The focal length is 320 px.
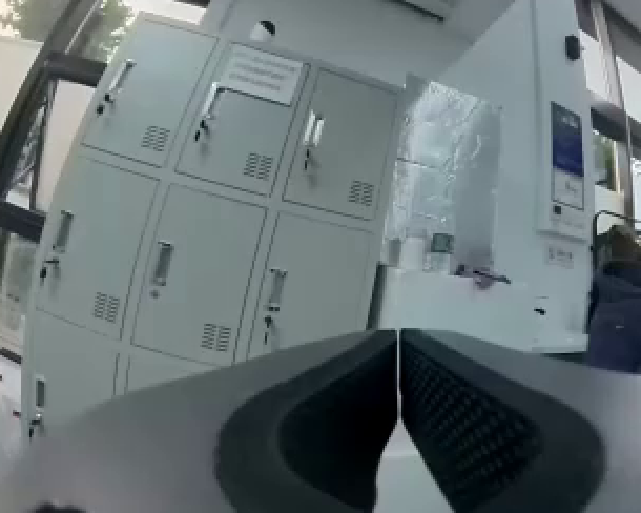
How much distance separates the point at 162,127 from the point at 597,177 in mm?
2933

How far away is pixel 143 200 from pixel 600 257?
221.3cm

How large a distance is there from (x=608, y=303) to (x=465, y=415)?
12.5cm

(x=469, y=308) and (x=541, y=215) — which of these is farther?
(x=541, y=215)

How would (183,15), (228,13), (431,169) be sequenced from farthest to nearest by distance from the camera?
(183,15), (228,13), (431,169)

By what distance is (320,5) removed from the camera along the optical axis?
1.267 meters

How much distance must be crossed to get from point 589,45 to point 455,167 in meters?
2.827

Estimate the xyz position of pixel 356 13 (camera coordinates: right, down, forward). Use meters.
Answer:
(0.133, -1.211, 1.292)

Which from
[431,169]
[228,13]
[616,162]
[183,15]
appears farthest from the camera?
[616,162]

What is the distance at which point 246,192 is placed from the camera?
82.1 cm

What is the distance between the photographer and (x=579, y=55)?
143.7 centimetres

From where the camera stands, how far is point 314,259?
846 mm

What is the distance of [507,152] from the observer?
55.90 inches

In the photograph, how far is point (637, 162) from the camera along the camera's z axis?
1.982 metres

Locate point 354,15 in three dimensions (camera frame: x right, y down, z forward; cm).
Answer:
(12.2, -119.3, 129.0)

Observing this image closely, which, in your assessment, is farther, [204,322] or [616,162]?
[616,162]

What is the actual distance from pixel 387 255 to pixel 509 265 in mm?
890

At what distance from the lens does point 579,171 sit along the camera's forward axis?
4.788 feet

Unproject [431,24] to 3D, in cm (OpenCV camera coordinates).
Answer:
(57.4, -125.6, 134.6)

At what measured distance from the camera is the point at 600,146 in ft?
6.375

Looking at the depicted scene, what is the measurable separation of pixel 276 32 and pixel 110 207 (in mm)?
1067

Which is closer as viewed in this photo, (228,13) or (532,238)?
(228,13)

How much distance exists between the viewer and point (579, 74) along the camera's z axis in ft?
4.858
